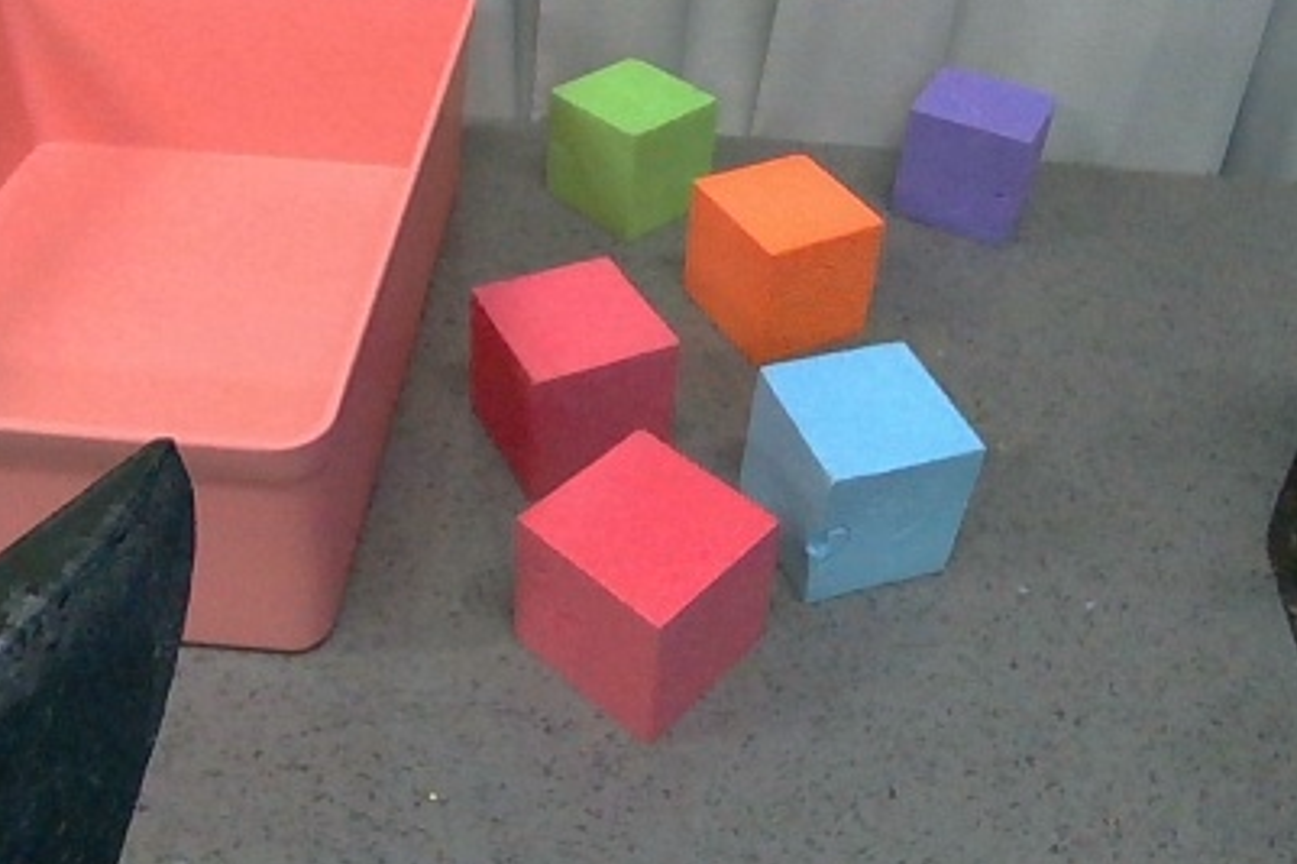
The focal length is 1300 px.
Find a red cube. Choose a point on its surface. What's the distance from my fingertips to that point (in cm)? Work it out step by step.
Where the fingertips would meet: at (734, 489), depth ≈ 10.2 cm
Red cube: at (645, 558), depth ≈ 38.5 cm
Ahead = object depth - fingertip depth = 38.5 - 10.2 = 28.3 cm
Right of the fingertips ≈ 0.2 cm
Down from the fingertips ≈ 7.2 cm
Distance = √(ahead² + right² + down²) = √(28.3² + 0.2² + 7.2²) = 29.2 cm
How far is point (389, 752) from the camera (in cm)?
39.1
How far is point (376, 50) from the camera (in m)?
0.648
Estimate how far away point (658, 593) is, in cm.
37.5
